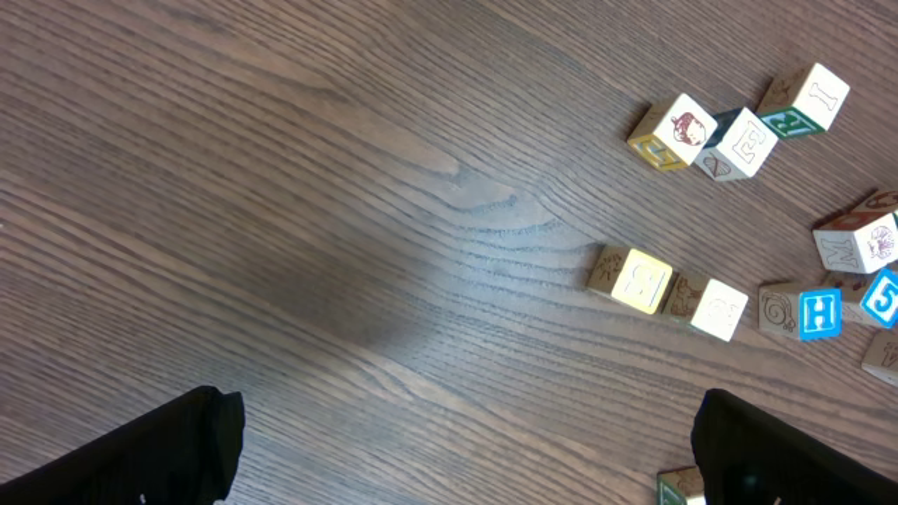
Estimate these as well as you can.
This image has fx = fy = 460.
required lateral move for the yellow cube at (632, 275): right
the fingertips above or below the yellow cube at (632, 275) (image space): below
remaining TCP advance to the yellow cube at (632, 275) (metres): 0.16
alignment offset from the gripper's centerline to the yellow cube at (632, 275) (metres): right by 0.10, down by 0.05
